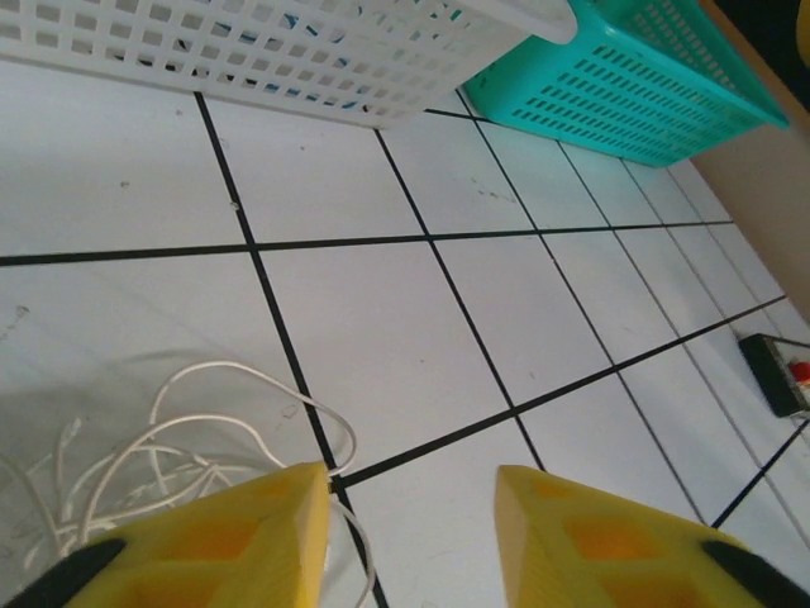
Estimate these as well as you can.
1. lateral delta fingertips to the teal basket located at (651, 88)
Report lengths in m.
0.175 metres right
2. Is the white basket located at (367, 62) positioned to the left or right of the gripper in this frame?
left
3. Determine the axial distance between the fingertips and the teal basket located at (651, 88). Report lengths in m.
about 0.321 metres
